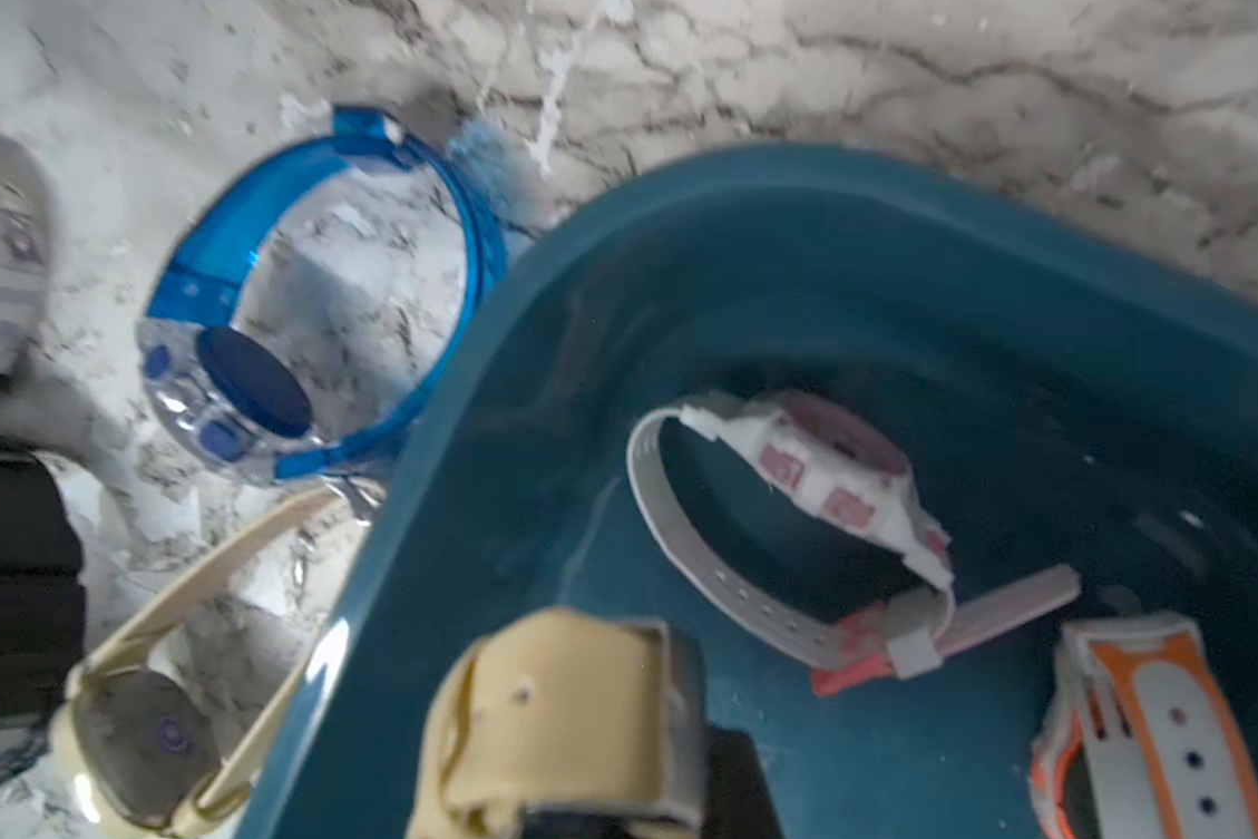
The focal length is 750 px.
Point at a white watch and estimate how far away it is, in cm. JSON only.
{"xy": [811, 448], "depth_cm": 12.8}
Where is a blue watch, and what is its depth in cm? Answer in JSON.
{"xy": [225, 392], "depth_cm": 15.1}
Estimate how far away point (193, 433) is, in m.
0.147
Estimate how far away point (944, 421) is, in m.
0.151
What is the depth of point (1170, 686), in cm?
11.6
